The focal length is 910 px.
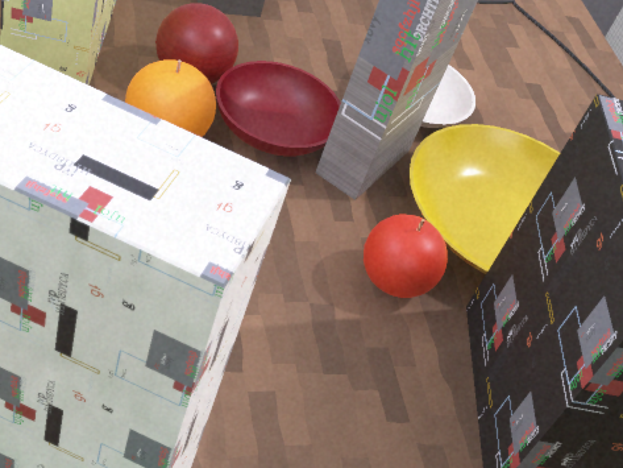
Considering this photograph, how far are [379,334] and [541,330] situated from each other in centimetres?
13.3

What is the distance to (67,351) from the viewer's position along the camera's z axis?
0.298 meters

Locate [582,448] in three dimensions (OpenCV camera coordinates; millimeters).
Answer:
(154, 122, 516)

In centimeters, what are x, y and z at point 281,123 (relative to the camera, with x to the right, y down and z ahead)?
(-2.5, -9.1, 75.3)

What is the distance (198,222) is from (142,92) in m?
0.418

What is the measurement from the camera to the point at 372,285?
0.663 meters

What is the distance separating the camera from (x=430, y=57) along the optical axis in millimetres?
651

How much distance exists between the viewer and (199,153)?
0.285 meters

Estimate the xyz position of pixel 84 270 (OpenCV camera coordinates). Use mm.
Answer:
(-66, 11, 269)

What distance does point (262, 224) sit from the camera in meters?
0.273

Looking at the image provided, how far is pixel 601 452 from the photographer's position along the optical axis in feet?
1.702

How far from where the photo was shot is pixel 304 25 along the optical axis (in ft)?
2.842

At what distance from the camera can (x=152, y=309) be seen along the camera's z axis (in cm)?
26.9

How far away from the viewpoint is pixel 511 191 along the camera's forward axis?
2.536ft

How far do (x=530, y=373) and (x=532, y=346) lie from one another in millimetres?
17
